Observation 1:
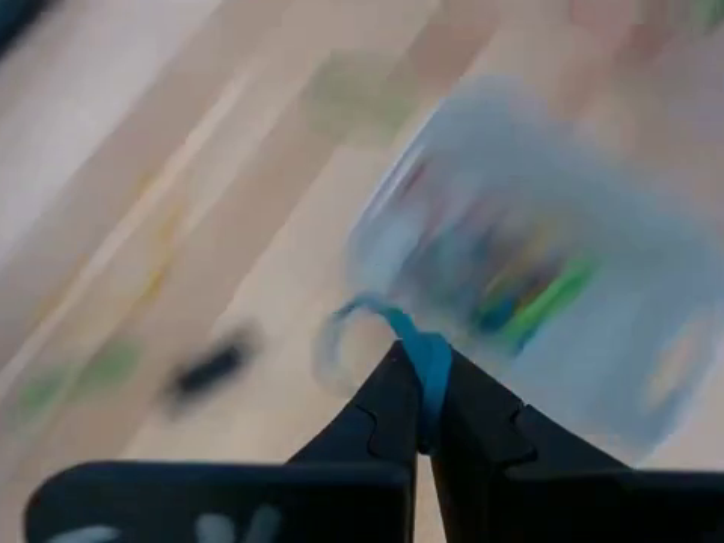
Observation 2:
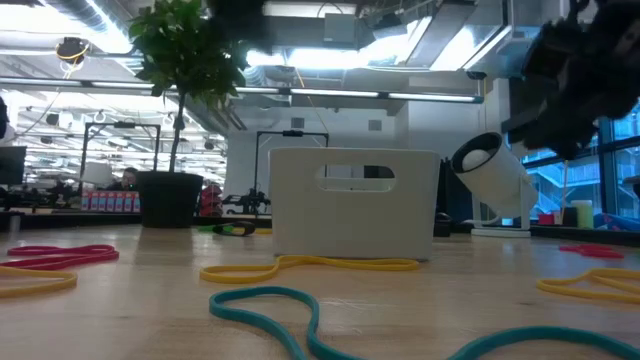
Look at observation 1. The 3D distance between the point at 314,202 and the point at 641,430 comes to 0.26 metres.
